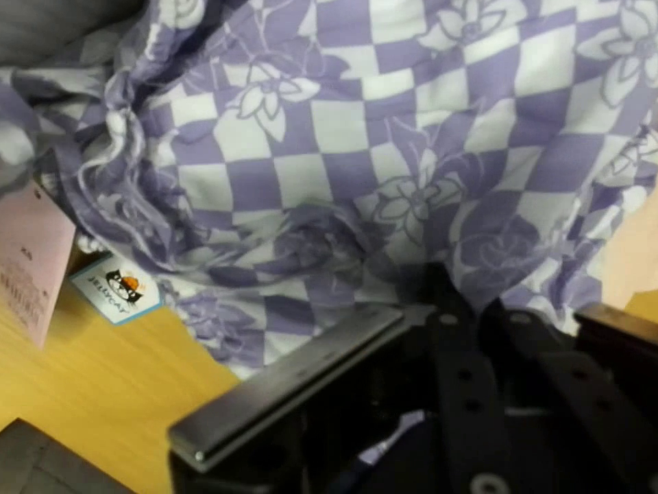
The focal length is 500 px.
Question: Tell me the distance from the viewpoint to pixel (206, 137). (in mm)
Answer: 171 mm, roughly.

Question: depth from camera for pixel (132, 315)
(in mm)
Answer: About 262 mm.

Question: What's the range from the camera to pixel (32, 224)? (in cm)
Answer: About 20.9 cm.

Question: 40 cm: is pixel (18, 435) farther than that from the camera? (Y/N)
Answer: N

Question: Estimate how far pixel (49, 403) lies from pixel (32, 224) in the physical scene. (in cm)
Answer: They're about 11.2 cm apart.

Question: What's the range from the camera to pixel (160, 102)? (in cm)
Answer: Roughly 17.3 cm.

